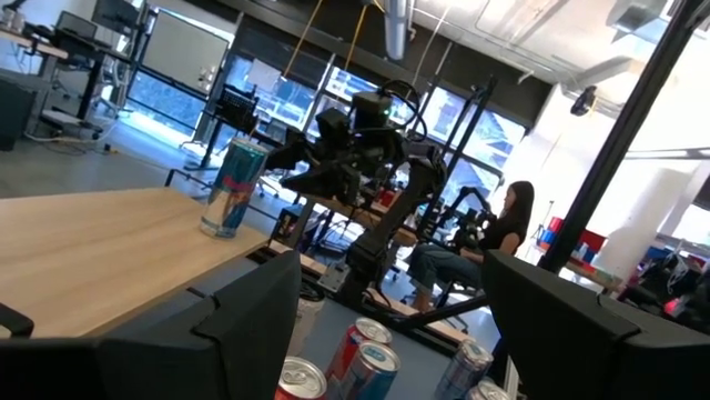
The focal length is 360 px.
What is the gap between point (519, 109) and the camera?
4.88m

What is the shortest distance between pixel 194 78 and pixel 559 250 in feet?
16.06

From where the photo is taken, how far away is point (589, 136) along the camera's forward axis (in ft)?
14.82

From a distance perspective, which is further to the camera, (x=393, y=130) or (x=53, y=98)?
(x=53, y=98)

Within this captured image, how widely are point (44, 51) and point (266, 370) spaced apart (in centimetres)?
418.2

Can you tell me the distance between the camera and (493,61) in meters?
4.82

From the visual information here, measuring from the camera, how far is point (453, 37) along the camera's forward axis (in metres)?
4.71

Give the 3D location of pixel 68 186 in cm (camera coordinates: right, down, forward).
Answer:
(-212.7, -12.2, 259.9)

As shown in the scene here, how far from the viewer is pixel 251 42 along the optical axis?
15.313 ft

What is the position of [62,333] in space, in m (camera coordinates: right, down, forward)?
(-0.197, 0.087, 0.237)

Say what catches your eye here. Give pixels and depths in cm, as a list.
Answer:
- person (505, 227): 257.1 cm

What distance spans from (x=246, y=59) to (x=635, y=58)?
4.41 m

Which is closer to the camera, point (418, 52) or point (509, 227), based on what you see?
point (509, 227)

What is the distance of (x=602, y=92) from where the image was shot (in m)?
4.30

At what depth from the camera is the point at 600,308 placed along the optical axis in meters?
0.07

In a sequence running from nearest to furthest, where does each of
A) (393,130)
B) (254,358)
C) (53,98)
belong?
(254,358), (393,130), (53,98)

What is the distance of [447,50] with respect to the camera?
4.78m

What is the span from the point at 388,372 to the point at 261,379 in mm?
363
